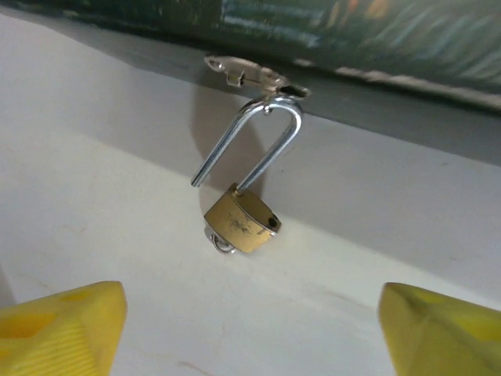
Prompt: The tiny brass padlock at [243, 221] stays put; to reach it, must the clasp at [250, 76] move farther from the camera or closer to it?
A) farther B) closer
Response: A

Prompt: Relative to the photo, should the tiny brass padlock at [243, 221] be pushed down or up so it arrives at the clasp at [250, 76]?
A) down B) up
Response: B

